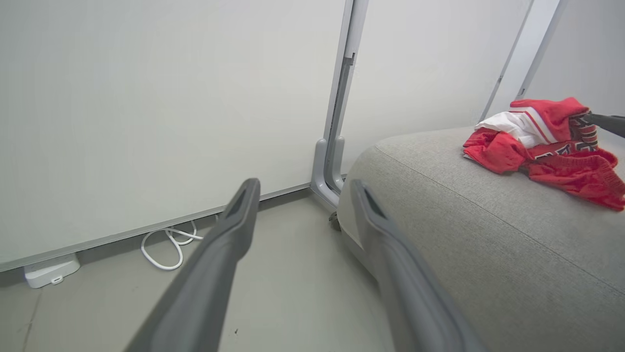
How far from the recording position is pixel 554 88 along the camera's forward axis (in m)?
1.003

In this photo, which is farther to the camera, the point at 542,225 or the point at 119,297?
the point at 119,297

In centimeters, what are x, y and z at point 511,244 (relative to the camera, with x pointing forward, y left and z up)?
(30.9, -26.7, -10.1)

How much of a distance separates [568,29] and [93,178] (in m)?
1.700

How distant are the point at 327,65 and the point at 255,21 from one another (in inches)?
8.85

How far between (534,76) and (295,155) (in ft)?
3.972

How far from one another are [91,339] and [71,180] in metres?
0.300

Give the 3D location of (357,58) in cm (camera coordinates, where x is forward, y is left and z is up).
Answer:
(69.1, -13.4, 32.1)

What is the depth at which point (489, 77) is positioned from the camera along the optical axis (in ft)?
3.775

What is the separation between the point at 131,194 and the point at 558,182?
80.3cm

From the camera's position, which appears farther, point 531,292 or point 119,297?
point 119,297

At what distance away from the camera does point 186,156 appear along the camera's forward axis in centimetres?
54.7

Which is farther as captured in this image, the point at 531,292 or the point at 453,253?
the point at 453,253

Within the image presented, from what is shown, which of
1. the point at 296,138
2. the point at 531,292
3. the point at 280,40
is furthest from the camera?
the point at 296,138

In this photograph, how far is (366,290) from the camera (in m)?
0.581

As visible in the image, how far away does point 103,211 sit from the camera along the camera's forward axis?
50.0cm

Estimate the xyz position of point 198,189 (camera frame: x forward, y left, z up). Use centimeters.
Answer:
(60.5, 28.8, -5.3)

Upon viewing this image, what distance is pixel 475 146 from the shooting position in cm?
43.4

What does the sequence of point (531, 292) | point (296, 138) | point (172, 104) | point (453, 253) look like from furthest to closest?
point (296, 138), point (172, 104), point (453, 253), point (531, 292)

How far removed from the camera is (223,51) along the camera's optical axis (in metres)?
0.490

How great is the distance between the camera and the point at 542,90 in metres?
1.048

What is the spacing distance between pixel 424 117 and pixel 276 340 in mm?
969

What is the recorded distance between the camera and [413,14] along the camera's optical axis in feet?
2.345
